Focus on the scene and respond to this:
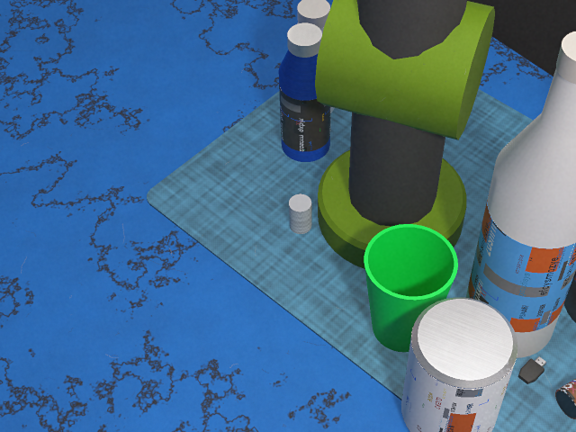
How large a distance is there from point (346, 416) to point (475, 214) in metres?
0.236

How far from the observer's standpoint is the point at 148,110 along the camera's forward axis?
3.214ft

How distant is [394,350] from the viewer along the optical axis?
31.33 inches

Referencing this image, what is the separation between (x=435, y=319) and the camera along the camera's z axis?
686mm

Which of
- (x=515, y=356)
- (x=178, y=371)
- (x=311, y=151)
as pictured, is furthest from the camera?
(x=311, y=151)

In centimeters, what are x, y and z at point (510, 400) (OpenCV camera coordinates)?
(17.7, 14.6, 76.7)

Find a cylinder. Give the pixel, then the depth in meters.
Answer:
(300, 213), 0.851 meters

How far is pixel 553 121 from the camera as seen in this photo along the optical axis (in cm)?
61.3

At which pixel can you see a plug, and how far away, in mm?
(532,370), 776 mm

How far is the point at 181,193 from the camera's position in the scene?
0.907 meters

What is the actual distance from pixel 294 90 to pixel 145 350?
0.261 meters

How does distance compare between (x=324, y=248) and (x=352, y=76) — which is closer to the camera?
(x=352, y=76)

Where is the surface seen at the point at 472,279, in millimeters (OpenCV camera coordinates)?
(146, 50, 767)

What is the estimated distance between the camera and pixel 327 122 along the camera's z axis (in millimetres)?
901

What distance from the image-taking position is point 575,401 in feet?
2.418

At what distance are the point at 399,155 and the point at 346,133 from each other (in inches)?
7.63

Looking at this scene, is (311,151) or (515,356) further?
(311,151)

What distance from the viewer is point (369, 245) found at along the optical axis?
2.454 feet

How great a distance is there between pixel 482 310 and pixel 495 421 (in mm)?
101
